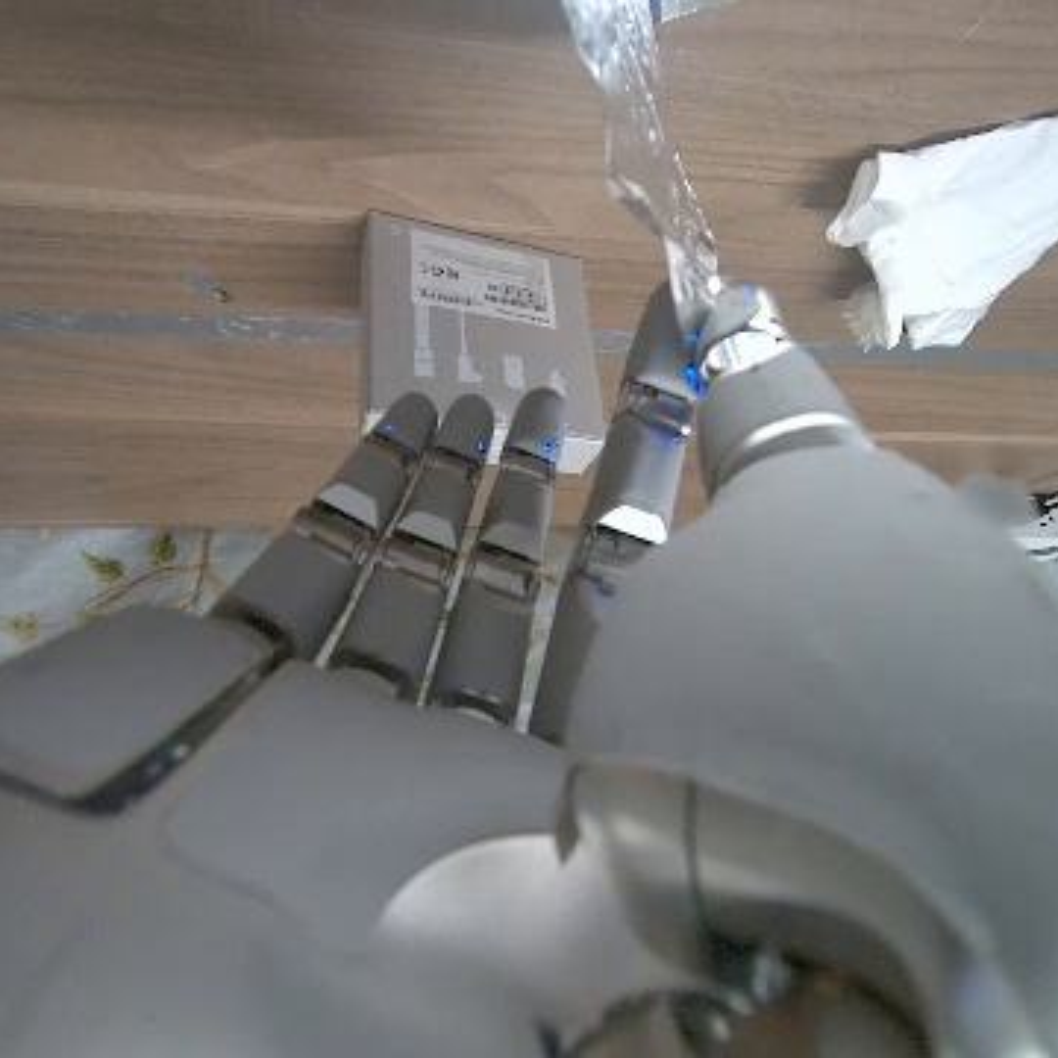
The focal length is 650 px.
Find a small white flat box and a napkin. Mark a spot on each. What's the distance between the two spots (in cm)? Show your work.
Small white flat box: at (483, 324), depth ≈ 29.6 cm
Napkin: at (991, 204), depth ≈ 31.2 cm
Difference across the image ≈ 24.9 cm
Depth difference = 31.2 − 29.6 = 1.6 cm
Distance = √(difference across the image² + depth difference²) = √(24.9² + 1.6²) = 25.0 cm
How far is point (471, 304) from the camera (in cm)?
29.9
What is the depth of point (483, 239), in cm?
31.6
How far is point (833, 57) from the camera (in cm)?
25.5
